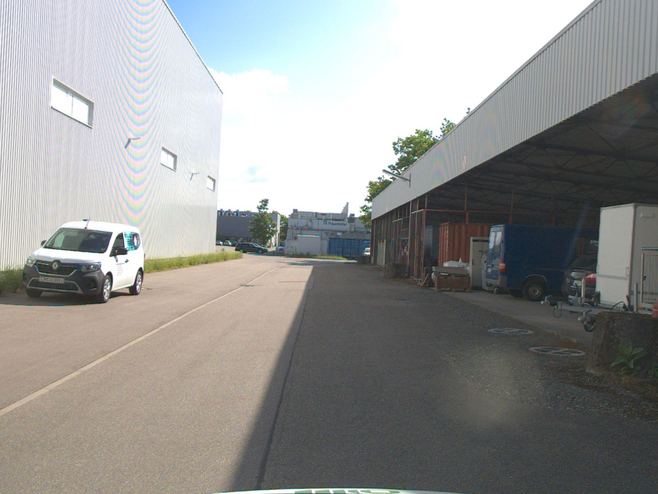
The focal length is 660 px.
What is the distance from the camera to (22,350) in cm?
894

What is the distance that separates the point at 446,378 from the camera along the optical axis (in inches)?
313

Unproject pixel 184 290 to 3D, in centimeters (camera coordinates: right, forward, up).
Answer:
(-460, 2096, -132)

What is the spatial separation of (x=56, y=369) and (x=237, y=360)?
89.4 inches

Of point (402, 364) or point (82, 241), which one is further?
point (82, 241)

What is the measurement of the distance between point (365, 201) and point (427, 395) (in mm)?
65547

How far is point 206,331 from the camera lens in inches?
461

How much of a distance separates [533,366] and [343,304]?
28.9ft

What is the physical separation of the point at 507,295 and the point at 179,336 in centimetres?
1449

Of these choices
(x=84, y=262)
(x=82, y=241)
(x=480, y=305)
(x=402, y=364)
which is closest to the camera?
(x=402, y=364)

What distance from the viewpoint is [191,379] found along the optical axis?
7.59 m

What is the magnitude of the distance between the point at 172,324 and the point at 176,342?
8.38ft

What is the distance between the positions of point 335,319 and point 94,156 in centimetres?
1772

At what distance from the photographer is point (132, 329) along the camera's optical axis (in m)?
11.7

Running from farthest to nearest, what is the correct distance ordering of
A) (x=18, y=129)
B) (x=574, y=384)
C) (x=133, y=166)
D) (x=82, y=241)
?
(x=133, y=166) → (x=18, y=129) → (x=82, y=241) → (x=574, y=384)

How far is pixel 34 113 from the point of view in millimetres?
21716

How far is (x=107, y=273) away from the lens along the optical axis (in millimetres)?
15146

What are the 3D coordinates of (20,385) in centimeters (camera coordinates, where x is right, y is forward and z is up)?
(-337, 718, -144)

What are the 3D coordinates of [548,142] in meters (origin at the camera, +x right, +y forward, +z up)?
(7.87, 23.97, 3.56)

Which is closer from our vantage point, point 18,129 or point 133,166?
point 18,129

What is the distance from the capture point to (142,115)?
34.7 metres

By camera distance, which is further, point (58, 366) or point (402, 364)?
point (402, 364)

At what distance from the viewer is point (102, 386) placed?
7212mm
